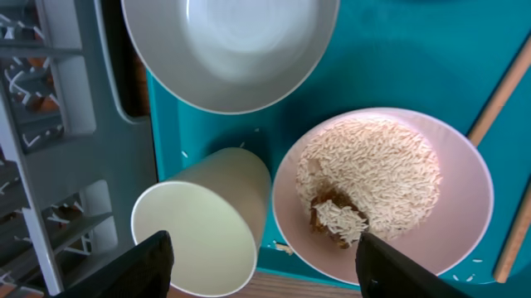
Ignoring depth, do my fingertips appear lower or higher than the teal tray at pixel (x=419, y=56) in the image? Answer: Lower
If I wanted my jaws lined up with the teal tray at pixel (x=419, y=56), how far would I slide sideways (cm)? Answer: Right: 9.7 centimeters
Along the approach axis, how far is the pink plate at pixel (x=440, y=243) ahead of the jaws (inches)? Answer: 2.2 inches
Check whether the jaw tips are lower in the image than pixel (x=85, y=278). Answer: No
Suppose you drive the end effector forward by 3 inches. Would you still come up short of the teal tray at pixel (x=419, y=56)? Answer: Yes
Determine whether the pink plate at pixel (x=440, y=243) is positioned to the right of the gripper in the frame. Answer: Yes
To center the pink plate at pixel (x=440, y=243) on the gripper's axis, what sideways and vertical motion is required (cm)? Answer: Right: 11.0 centimeters, down: 5.3 centimeters
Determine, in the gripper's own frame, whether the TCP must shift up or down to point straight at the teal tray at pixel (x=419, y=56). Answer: Up
